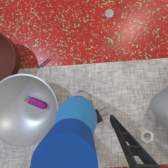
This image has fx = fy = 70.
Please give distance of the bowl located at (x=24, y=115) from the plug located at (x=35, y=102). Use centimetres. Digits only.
4.9
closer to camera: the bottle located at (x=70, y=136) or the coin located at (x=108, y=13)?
bottle
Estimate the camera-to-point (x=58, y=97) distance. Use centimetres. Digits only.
16.5
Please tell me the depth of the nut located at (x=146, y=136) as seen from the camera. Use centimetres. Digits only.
15.6
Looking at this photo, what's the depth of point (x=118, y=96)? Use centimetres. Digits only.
16.3
